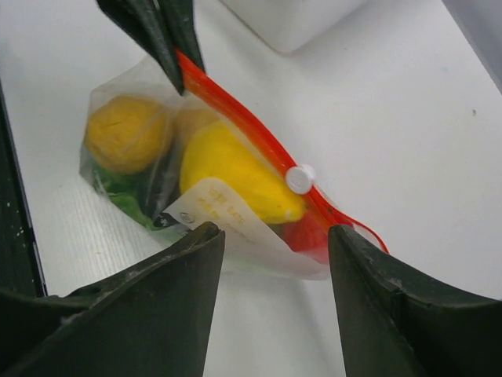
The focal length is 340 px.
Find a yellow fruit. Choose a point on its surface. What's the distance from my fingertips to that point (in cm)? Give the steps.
Where the fingertips would meet: pixel (274, 228), depth ~ 14.9 cm
Yellow fruit: pixel (220, 157), depth ~ 19.8 cm
Forward = object depth - fingertip depth = 19.8 - 14.9 = 4.9 cm
Right of the fingertips ~ -3.3 cm
Down from the fingertips ~ -3.5 cm
Distance = sqrt(forward**2 + right**2 + down**2) = sqrt(4.9**2 + (-3.3)**2 + (-3.5)**2) = 6.9 cm
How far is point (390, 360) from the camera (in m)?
0.076
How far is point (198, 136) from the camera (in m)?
0.203
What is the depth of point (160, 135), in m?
0.214
